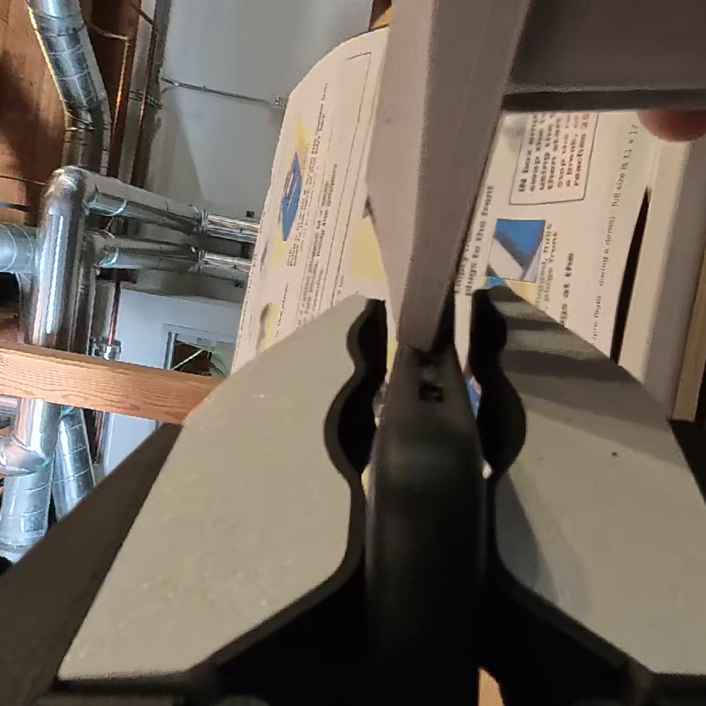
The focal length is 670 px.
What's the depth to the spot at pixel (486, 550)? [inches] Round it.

approx. 3 inches

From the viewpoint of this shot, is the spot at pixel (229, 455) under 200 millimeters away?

yes

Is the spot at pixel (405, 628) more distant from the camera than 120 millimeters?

no

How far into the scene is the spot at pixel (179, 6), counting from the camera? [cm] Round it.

approx. 451 centimeters

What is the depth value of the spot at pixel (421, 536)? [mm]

approx. 61 millimeters

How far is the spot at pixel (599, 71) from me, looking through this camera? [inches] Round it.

approx. 3 inches

